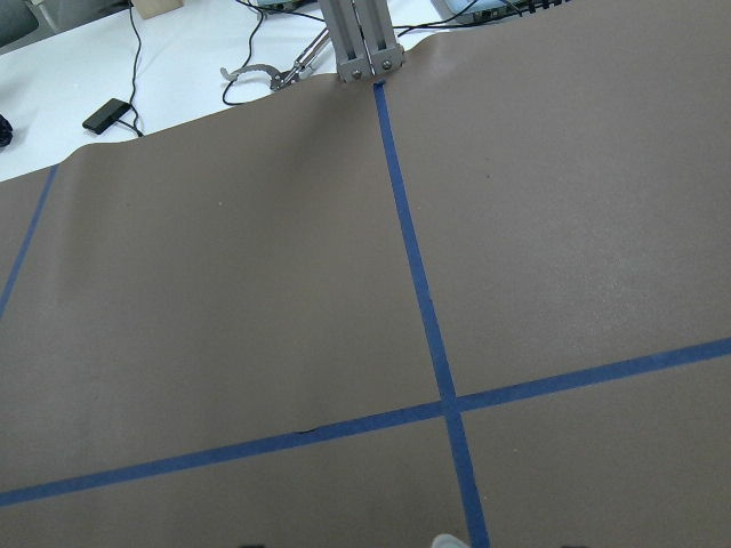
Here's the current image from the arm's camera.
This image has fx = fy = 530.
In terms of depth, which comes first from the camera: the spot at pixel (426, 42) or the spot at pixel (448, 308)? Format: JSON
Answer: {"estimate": "spot at pixel (448, 308)"}
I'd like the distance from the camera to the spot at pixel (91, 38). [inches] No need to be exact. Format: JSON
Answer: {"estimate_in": 42}
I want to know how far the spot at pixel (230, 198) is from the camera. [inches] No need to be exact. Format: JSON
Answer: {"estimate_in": 20}
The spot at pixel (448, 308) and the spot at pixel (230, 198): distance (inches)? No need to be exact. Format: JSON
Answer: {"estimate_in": 10}
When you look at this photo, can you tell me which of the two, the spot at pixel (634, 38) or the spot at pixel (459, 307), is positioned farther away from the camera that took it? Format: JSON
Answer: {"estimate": "spot at pixel (634, 38)"}
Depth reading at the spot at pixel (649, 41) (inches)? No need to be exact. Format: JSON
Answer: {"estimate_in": 19}
